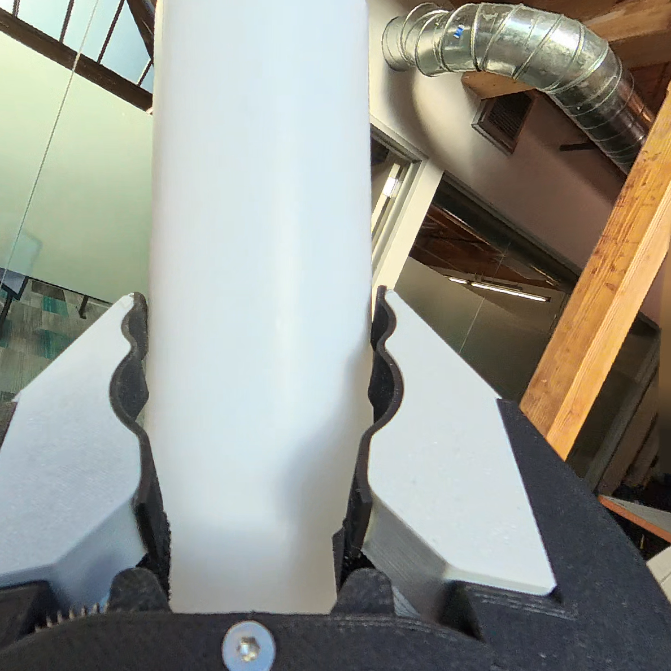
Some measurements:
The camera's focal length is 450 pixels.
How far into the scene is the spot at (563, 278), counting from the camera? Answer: 4.18 m.
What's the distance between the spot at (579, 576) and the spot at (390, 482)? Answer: 0.03 m.
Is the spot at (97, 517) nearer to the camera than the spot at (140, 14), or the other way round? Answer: The spot at (97, 517).
